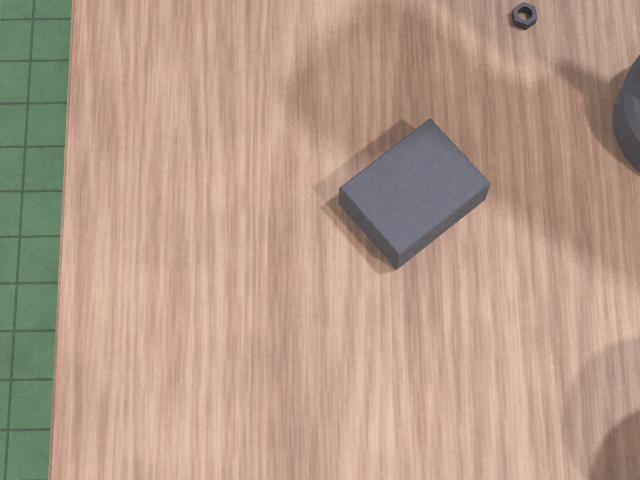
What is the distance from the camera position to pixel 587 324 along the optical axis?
0.696 m

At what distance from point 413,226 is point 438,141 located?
0.163 ft

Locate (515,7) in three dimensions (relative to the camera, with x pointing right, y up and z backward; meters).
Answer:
(0.110, 0.131, -0.748)

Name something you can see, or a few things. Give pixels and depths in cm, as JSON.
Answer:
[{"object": "box", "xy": [413, 193], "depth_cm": 69.2}]

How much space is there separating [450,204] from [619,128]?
106 millimetres

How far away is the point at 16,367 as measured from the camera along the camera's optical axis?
134.8cm

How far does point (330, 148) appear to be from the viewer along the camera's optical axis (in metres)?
0.728

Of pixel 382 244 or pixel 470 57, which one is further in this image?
pixel 470 57

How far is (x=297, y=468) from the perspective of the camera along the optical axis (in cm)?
67.1

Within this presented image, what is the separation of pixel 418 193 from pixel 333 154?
0.198 feet

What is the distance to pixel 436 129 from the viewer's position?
70.4 centimetres

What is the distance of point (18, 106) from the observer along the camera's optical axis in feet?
4.729

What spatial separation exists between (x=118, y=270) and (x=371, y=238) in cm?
13.6

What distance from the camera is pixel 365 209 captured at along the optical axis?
689 millimetres

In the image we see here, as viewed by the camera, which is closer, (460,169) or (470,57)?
(460,169)

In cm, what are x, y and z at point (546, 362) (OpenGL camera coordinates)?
(11.8, -6.4, -68.9)

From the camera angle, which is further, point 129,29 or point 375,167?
point 129,29

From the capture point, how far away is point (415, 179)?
69.5 centimetres
